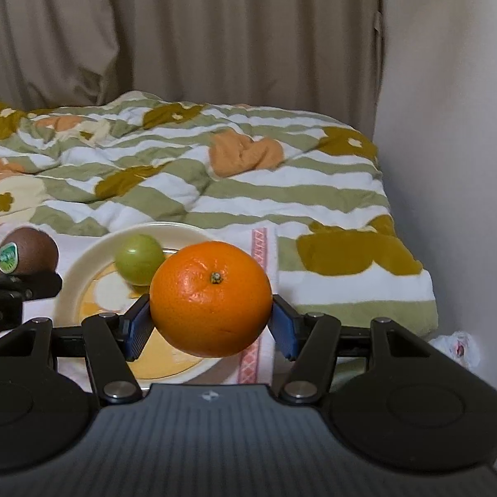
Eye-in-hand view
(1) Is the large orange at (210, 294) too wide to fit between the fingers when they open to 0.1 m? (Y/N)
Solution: N.
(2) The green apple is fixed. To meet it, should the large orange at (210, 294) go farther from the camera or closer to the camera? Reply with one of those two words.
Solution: Farther.
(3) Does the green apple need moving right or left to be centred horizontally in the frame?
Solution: Right.
